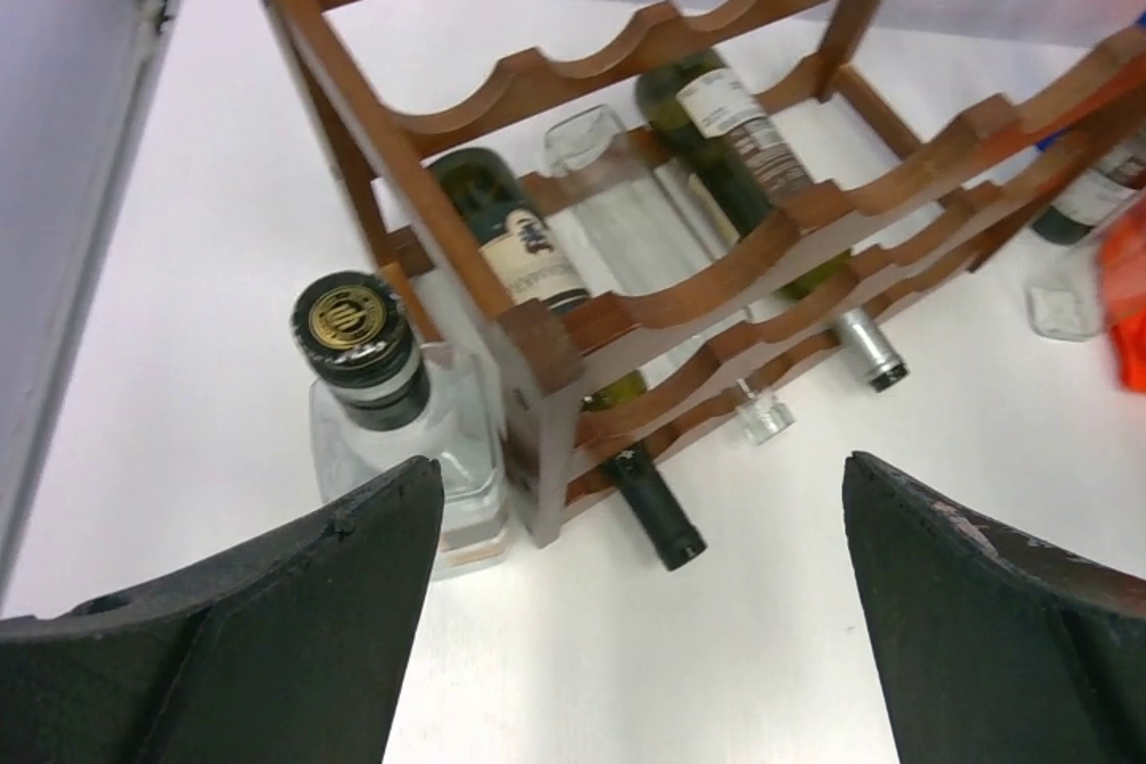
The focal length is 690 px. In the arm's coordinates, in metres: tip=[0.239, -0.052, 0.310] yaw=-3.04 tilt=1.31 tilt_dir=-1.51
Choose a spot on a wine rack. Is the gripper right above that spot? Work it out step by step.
Wine rack: at (565, 354)
Where the gripper would land: (579, 615)
Gap right in the picture ~ -0.017 m
Gap up in the picture ~ 0.045 m
Picture right, in the arm's axes = (cos(yaw), sin(yaw)) = (cos(-3.04), sin(-3.04)) = (-0.995, -0.101)
Picture up, in the arm's axes = (-sin(yaw), cos(yaw)) = (0.101, -0.995)
Move = gap right * picture right + gap up * picture up = -0.017 * (-0.995, -0.101) + 0.045 * (0.101, -0.995) = (0.021, -0.043) m
Target = tip + move = (0.239, -0.052) + (0.021, -0.043) = (0.260, -0.095) m
Distance to move = sqrt(0.021**2 + (-0.043)**2) = 0.048 m
Lined up (within 0.02 m)? 0.048 >= 0.02, so no
